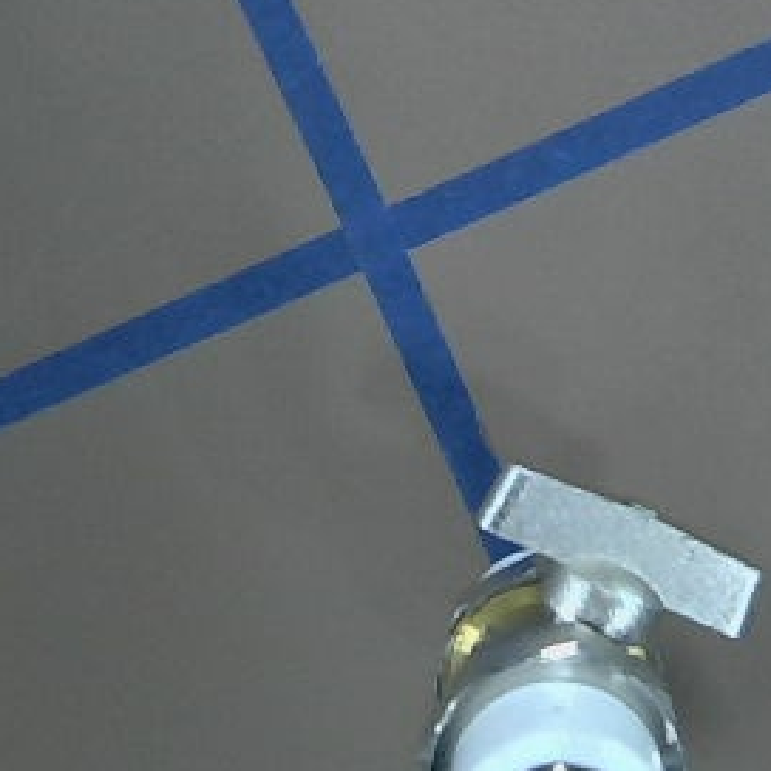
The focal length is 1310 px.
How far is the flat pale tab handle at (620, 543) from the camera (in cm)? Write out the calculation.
True size ≈ 4.7 cm
Opposite edges: (494, 489), (751, 600)
Size in the image = sqrt((751 - 494)^2 + (600 - 489)^2) = 280 px
Depth = focal length * true size / size in the image = 1310 * 4.7 / 280 = 22.0 cm
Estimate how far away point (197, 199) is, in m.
0.267
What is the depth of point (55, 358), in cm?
27.1
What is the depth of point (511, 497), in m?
0.218
